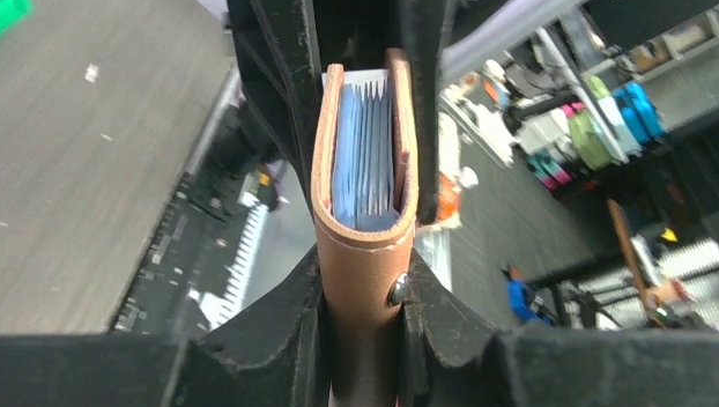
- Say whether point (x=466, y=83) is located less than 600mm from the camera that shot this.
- no
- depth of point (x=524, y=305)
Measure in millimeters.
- 3322mm
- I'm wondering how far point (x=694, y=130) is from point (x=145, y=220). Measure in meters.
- 5.007m
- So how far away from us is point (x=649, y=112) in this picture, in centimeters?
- 439.1cm
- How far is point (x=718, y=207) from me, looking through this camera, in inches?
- 167.9in
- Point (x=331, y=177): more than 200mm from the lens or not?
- no
